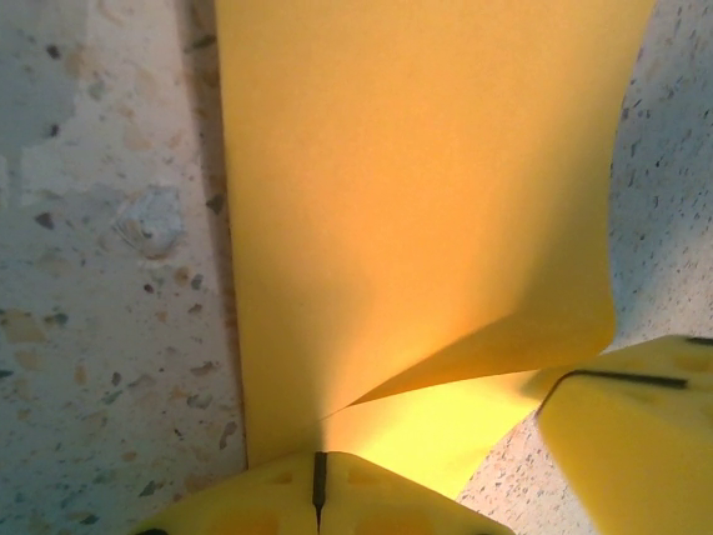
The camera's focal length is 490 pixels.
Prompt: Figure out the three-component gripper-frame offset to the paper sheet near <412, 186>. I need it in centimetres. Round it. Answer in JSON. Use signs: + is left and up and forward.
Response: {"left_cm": -1, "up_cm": 5, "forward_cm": 1}

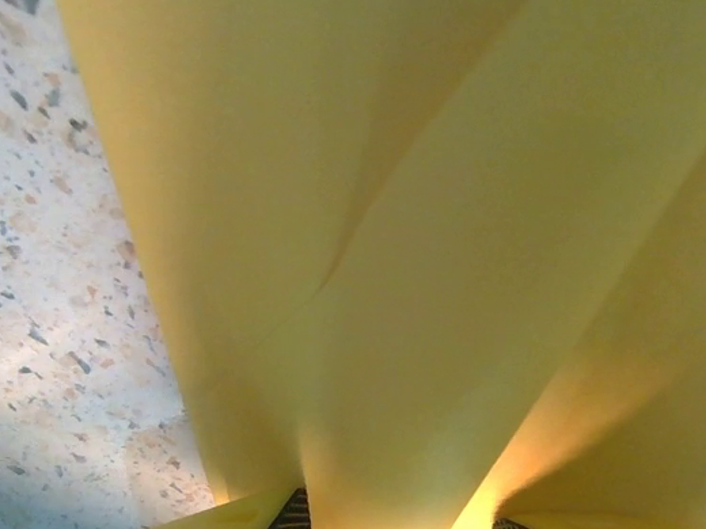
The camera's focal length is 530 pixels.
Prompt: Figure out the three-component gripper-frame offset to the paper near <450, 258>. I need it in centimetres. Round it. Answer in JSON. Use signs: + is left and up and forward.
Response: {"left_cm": 0, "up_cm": 5, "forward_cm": -1}

